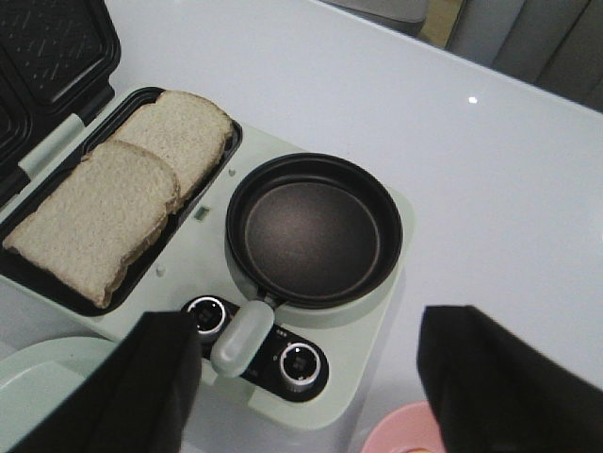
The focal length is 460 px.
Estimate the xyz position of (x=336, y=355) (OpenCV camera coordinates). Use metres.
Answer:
(0.031, 0.114, 0.381)

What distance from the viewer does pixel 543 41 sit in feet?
3.396

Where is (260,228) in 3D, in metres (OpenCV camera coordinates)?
(-0.036, 0.012, 0.436)

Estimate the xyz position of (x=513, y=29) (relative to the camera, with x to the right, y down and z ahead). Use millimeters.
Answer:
(475, -410, 1035)

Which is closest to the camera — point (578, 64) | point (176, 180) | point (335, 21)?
point (176, 180)

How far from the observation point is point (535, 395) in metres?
0.074

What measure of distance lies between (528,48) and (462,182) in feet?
2.222

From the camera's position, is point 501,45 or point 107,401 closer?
point 107,401

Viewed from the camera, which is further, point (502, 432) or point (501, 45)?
point (501, 45)

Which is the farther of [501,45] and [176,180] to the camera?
[501,45]

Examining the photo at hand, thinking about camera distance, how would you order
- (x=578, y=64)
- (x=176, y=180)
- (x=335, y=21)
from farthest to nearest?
(x=578, y=64), (x=335, y=21), (x=176, y=180)

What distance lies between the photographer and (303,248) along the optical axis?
431 millimetres

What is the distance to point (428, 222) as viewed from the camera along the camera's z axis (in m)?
0.532

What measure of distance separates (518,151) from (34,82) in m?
0.556

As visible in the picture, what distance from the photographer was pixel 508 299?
492 mm

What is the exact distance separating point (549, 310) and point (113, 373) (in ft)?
1.672

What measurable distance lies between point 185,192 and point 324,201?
0.135 meters

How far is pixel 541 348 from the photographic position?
46.8 cm

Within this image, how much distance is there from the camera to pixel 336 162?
46.3 cm

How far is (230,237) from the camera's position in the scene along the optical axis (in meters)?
0.413

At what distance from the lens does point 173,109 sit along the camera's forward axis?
484mm

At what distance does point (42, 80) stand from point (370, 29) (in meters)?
0.465

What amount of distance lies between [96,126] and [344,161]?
0.257 m
